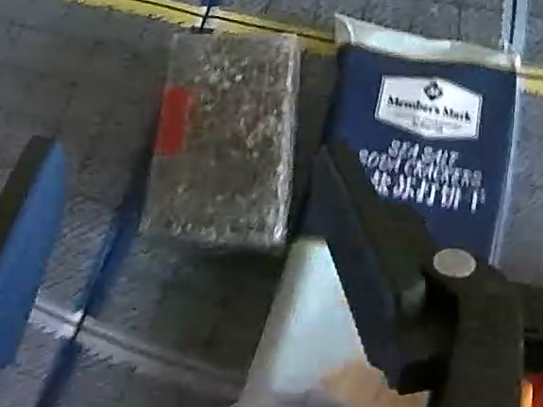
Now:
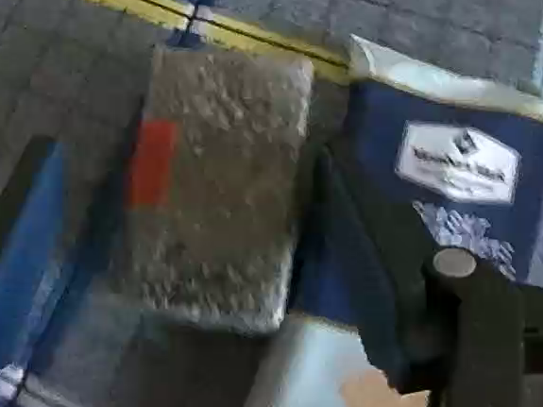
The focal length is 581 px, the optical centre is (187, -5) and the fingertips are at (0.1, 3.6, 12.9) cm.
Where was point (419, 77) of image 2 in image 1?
[393, 42]
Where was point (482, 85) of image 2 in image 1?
[449, 44]
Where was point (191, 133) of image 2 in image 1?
[202, 96]
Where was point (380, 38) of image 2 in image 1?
[361, 16]
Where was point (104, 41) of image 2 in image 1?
[135, 41]
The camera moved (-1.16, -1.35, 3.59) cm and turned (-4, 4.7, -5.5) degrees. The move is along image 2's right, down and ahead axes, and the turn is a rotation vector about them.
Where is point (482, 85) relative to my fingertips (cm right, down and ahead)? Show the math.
Same point in image 1: (449, 44)
Lens distortion: too large to triangulate
Depth: about 13.5 cm
Right of the camera: about 7.6 cm
Down from the camera: about 2.3 cm
From the fingertips = (right, down, depth) - fingertips = (7.6, 2.3, 13.5) - (0.1, 3.6, 12.9) = (7.5, -1.3, 0.6) cm
Between the fingers? no
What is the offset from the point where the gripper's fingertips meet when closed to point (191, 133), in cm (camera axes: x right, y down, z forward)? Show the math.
Same point in image 1: (202, 96)
Lens distortion: small
Without the rotation = (202, 96) rotated by (4, -4.7, 5.5) degrees = (147, 54)
Shift in y = 54 - 133 = -79 px
Pixels from centre = 54 - (-5) = 59 px
Depth = (focal length * move down - pixels from centre * move ahead) / shift = (581 * (-1.35) - 59 * 3.59) / (-79) = (-784.35 - 211.81) / (-79) = -996.16 / (-79) = 12.6 cm
Right of the camera = (x - centre x) * depth / focal length = (191 - 187) * 12.6 / 581 = 0.1 cm
Down from the camera = (y - centre y) * depth / focal length = (133 - (-5)) * 12.6 / 581 = 3.0 cm
From the fingertips = (right, down, depth) - fingertips = (0.1, 3.0, 12.6) - (0.1, 3.6, 12.9) = (0.0, -0.6, -0.3) cm
Between the fingers? yes
